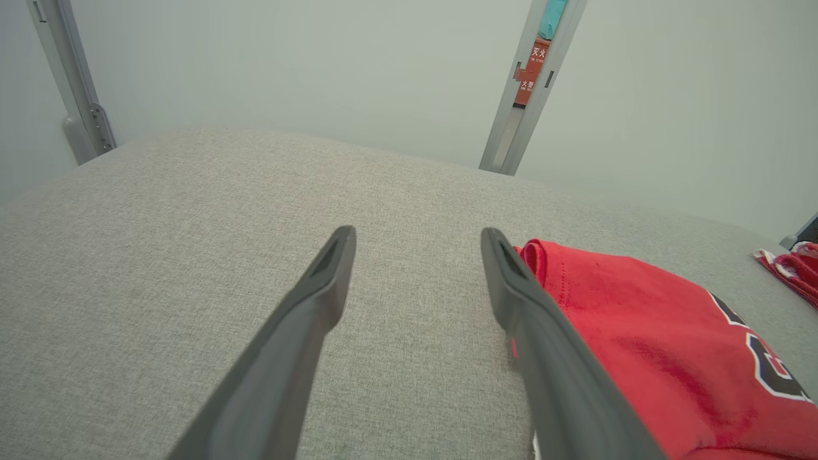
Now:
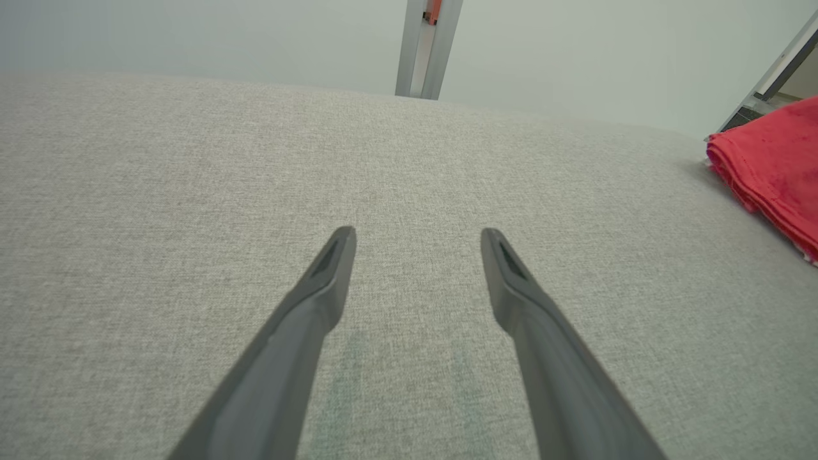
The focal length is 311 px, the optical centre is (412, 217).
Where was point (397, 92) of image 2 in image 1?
[481, 166]
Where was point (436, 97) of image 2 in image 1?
[513, 173]
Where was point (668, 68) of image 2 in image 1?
[740, 167]
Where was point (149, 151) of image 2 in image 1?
[345, 190]
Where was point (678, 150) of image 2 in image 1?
[731, 241]
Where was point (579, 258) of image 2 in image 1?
hidden
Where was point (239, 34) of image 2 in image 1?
[371, 111]
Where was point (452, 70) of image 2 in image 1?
[531, 151]
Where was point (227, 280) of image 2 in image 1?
[401, 268]
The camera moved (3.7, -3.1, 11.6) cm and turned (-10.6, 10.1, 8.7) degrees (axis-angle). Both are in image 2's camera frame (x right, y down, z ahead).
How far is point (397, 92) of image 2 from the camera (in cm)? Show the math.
In image 1: (481, 166)
Lens distortion: small
Corrected for the turn = (481, 166) rotated by (10.6, -10.1, -8.7) degrees = (414, 100)
Shift in x = 414 − 397 = 17 px
Pixels from centre = 414 − 412 = 2 px
Depth = (focal length × move right − pixels from centre × move ahead) / shift = (311 × 3.7 − 2 × 11.6) / 17 = (1150.7 − 23.2) / 17 = 1127.5 / 17 = 66.3 cm
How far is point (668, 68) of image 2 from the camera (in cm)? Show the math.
In image 1: (740, 167)
Lens distortion: too large to triangulate
Depth by eye ≈ 75.3 cm
